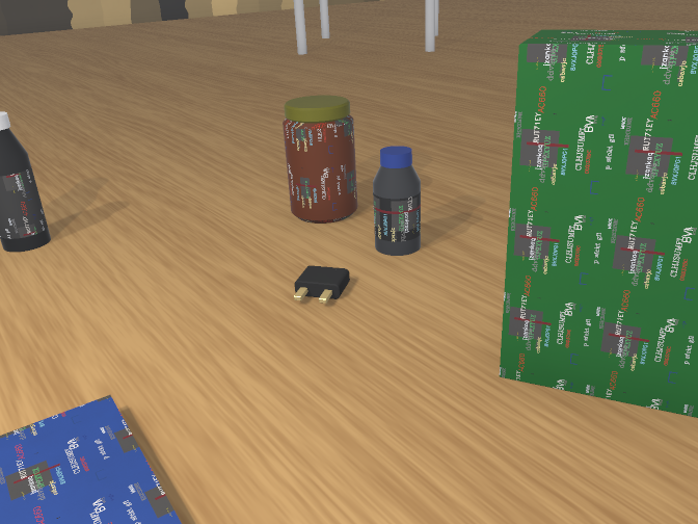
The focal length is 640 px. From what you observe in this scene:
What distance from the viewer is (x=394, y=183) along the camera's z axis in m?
0.59

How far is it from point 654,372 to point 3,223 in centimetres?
61.2

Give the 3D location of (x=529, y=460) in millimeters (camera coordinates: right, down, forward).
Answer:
(103, 113, 366)

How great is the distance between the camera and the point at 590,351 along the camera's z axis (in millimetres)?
400

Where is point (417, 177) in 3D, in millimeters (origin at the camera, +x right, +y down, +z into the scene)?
(64, -80, 604)

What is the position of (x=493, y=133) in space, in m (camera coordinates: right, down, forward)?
(0.230, -0.203, 1.012)

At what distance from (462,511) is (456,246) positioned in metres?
0.34

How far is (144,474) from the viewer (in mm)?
353

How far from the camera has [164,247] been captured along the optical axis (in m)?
0.67

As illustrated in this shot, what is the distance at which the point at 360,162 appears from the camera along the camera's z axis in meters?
0.90

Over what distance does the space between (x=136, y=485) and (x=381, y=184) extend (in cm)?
34.7

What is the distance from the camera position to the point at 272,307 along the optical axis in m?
0.54

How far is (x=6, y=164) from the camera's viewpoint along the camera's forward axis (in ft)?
2.10

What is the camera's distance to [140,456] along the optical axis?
365 mm

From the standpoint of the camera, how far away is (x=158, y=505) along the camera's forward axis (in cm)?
33.2
